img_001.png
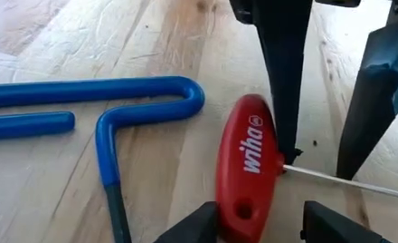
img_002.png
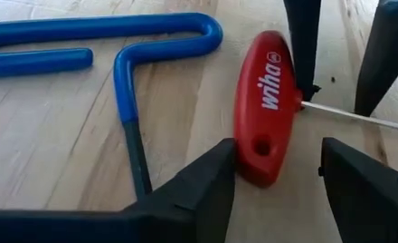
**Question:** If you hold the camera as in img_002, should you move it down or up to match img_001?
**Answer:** Up

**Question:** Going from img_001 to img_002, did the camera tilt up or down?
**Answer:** Down

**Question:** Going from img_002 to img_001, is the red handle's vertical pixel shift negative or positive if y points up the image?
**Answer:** Negative

